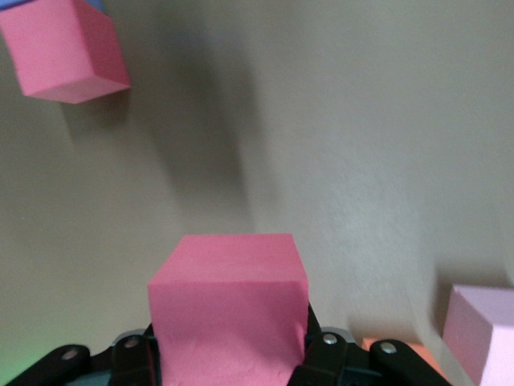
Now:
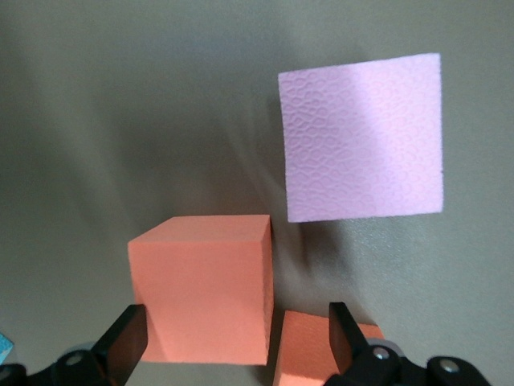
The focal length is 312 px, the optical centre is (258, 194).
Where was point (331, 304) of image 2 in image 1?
on the gripper
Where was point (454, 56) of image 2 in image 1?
out of view
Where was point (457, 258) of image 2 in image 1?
out of view
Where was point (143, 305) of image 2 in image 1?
on the gripper
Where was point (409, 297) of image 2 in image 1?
out of view
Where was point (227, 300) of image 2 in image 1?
out of view
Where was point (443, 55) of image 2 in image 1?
out of view
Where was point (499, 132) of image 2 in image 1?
out of view
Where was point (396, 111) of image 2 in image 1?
out of view
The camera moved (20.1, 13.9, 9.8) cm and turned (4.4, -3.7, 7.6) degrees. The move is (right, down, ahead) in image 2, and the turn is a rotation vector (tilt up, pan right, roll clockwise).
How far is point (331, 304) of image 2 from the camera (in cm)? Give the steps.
Same point in image 1: it moves with the camera, so can't triangulate
Depth by eye ≈ 14.7 cm
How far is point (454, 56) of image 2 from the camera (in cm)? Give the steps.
Same point in image 1: out of view, so can't triangulate
Depth by eye ≈ 16.4 cm
